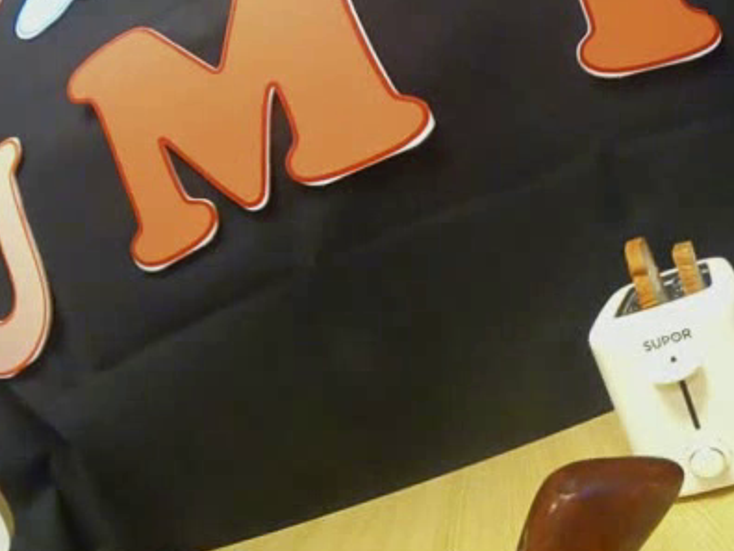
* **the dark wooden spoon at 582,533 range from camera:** 9.0 cm
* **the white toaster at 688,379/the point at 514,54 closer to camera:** the white toaster at 688,379
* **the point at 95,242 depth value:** 80.7 cm
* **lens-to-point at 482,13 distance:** 66.2 cm
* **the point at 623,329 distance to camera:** 43.7 cm
